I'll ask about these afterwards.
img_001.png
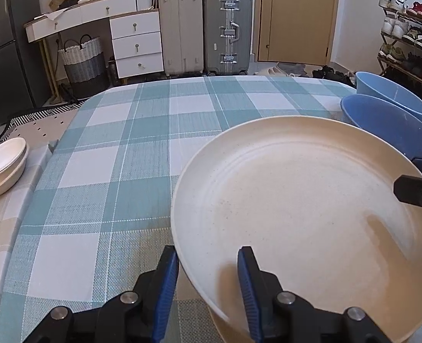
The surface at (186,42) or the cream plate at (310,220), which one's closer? The cream plate at (310,220).
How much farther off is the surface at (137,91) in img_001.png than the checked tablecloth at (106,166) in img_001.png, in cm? Approximately 22.3cm.
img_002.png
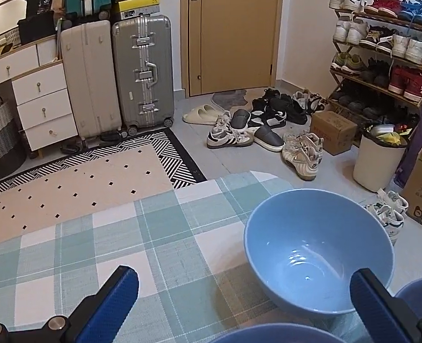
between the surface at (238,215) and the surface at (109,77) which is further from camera The surface at (109,77).
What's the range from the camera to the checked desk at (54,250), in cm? Approximately 41.1cm.
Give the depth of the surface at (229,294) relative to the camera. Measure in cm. Approximately 34.5cm.
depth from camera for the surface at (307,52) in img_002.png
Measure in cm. Approximately 253.9cm.
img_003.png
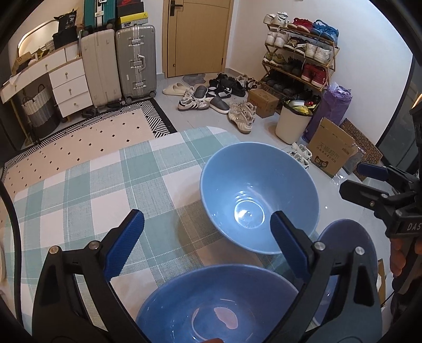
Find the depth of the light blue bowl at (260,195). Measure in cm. Approximately 32.1cm.
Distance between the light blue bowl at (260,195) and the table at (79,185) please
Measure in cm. Approximately 41.9cm.
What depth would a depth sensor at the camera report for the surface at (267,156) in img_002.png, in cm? Approximately 177.9cm.
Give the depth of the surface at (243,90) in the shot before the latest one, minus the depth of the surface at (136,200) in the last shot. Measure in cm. 266.2cm.
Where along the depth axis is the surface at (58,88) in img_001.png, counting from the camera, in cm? Approximately 213.2cm.
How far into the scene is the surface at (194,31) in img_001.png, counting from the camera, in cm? Approximately 184.3cm.
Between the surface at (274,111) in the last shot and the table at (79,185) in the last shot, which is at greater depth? The surface at (274,111) in the last shot.
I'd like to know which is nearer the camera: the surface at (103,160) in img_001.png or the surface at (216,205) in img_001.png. The surface at (216,205) in img_001.png.
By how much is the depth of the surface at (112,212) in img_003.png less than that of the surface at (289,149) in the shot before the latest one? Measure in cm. 146.6cm.
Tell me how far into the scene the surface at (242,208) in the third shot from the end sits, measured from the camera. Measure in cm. Approximately 19.6cm.
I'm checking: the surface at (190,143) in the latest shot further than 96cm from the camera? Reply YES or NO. NO.
